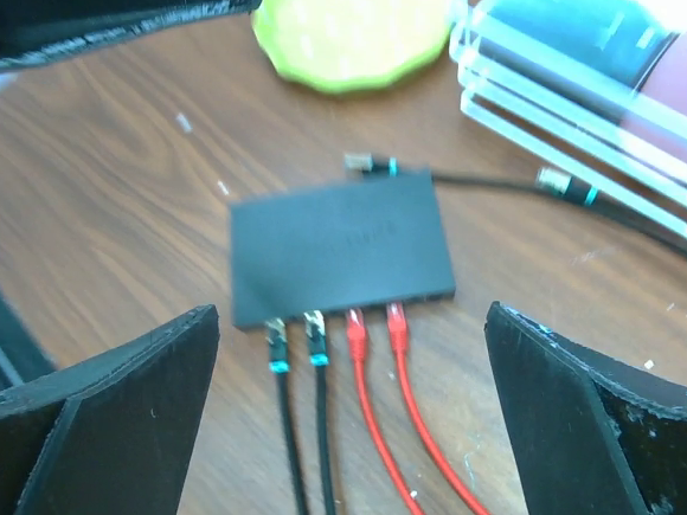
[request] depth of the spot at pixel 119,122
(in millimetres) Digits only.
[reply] 454
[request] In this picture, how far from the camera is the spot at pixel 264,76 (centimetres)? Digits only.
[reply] 44.6
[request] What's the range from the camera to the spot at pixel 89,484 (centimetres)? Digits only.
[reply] 7.9
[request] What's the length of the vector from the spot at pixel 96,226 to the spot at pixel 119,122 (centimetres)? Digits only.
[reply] 11.3
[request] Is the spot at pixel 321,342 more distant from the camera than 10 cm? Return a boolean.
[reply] true
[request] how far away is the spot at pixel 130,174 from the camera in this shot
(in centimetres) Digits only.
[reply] 42.7
